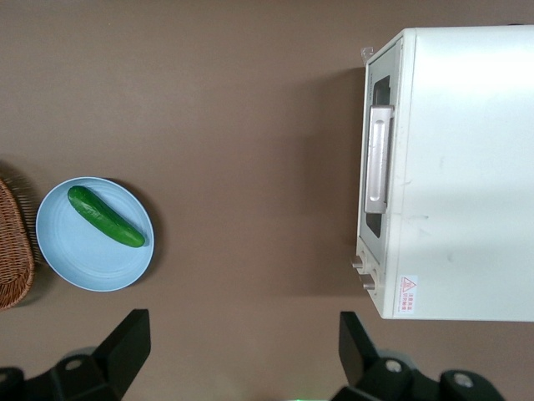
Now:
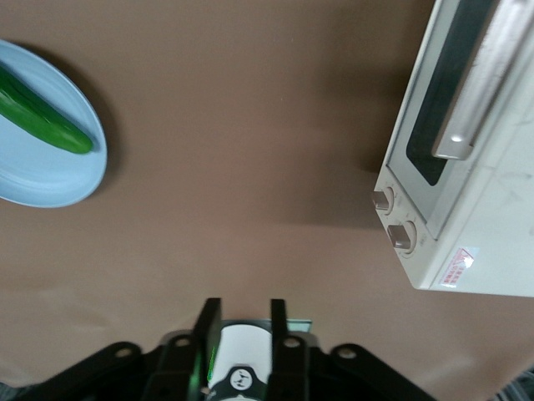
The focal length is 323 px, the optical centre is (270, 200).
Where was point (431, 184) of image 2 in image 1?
[378, 237]
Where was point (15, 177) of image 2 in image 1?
[87, 270]
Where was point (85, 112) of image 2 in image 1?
[141, 217]
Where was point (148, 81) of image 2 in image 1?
[184, 193]
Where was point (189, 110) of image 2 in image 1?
[212, 210]
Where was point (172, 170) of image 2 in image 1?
[200, 257]
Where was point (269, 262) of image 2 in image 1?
[283, 335]
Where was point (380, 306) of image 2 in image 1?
hidden
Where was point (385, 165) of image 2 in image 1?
[358, 236]
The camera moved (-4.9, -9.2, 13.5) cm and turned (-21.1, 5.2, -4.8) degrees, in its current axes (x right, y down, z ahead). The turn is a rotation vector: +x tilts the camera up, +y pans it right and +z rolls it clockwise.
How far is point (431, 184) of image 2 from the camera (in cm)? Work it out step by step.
Same point in image 1: (378, 237)
Lens distortion: small
Without the rotation = (378, 237) rotated by (21.1, -5.2, 4.8) degrees = (350, 125)
Parallax in x = 350 - 431 = -81 px
Pixels from centre = 350 - 270 = 80 px
Depth = (focal length × move right - pixels from centre × move ahead) / parallax = (323 × (-4.9) - 80 × 13.5) / (-81) = (-1582.7 - 1080) / (-81) = -2662.7 / (-81) = 32.9 cm
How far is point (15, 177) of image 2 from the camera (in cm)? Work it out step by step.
Same point in image 1: (87, 270)
Lens distortion: small
Without the rotation = (87, 270) rotated by (21.1, -5.2, 4.8) degrees = (46, 132)
Parallax in y = 132 - 177 = -45 px
Pixels from centre = 132 - 200 = -68 px
Depth = (focal length × move down - pixels from centre × move ahead) / parallax = (323 × (-9.2) - (-68) × 13.5) / (-45) = (-2971.6 - (-918)) / (-45) = -2053.6 / (-45) = 45.6 cm
